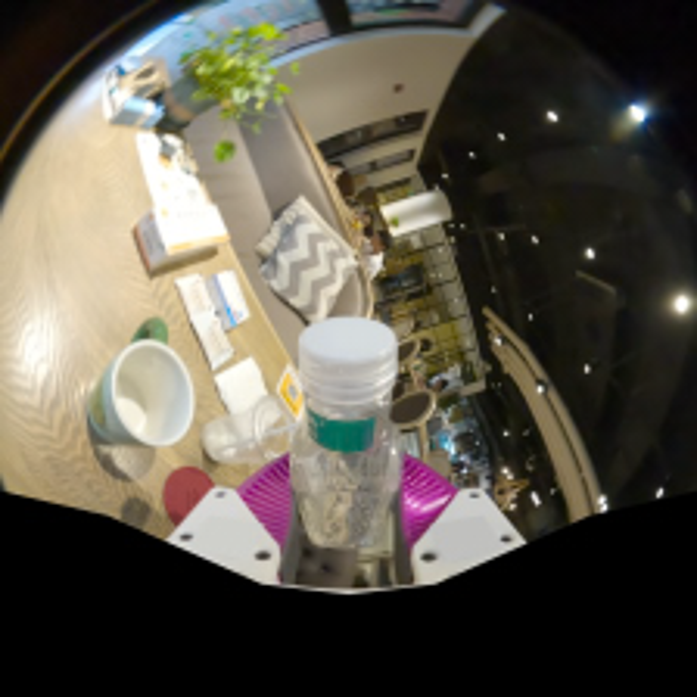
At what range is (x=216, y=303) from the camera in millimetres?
401

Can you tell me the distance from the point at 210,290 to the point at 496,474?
240.81 inches

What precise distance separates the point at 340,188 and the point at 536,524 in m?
6.667

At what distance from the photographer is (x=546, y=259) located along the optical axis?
2.750 metres

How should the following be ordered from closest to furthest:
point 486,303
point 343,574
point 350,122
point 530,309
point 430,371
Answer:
point 343,574, point 350,122, point 530,309, point 486,303, point 430,371

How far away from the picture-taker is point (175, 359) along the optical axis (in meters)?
0.200

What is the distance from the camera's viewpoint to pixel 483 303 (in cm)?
560.6

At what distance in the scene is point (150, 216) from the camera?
241 mm

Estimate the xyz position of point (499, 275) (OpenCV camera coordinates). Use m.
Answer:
(2.764, -1.329, 4.334)

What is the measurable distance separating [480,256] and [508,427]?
380.1 cm

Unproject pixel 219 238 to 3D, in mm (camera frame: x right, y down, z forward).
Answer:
(-208, -176, 375)

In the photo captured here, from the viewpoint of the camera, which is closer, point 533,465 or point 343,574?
point 343,574

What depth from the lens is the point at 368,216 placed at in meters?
3.581

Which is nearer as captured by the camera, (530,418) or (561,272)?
(561,272)

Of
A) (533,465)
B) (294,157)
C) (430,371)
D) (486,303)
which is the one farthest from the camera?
(430,371)

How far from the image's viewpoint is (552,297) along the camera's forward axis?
2895mm

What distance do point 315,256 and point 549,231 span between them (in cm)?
310.9

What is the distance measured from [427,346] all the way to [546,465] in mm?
3208

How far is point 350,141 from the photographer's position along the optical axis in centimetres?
329.1

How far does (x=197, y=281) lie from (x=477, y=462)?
6321 mm

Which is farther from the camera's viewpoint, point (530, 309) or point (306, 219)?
point (530, 309)

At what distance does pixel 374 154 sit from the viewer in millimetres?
3896

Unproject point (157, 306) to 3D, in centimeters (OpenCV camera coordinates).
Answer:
(-24.9, -5.3, 28.5)
